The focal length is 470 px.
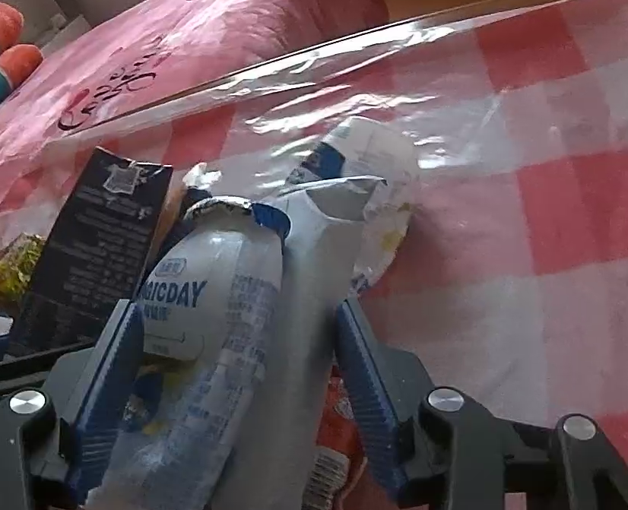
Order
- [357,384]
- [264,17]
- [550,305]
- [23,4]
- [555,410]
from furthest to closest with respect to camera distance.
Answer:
[23,4], [264,17], [550,305], [555,410], [357,384]

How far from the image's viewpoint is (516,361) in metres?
0.144

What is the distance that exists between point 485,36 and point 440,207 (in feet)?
0.412

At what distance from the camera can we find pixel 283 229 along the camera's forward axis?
0.427 ft

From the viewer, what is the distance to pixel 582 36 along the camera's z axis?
0.682ft

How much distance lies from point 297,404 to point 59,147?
401 mm

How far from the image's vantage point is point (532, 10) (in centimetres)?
23.4

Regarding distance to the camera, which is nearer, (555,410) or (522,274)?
(555,410)

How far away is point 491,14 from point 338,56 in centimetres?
10.9

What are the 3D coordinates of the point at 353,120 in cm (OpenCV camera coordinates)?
(1.8, -5.8, 20.0)

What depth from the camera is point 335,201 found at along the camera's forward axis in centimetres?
15.2

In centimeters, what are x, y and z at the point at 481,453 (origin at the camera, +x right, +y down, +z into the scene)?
(2.9, 3.4, 7.1)

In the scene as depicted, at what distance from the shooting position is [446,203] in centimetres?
19.6

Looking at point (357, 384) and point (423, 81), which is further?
point (423, 81)

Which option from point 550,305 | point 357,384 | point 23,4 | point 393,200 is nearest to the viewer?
point 357,384

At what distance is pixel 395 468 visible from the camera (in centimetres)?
7.5

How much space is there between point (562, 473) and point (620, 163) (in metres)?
0.151

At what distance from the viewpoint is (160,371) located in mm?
111

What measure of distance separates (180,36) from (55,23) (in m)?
2.064

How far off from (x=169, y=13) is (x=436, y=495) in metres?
1.356

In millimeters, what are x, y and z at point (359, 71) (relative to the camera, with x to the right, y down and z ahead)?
(32, -115, 282)

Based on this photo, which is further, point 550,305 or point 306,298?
point 550,305

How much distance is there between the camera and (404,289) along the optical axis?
7.06 inches
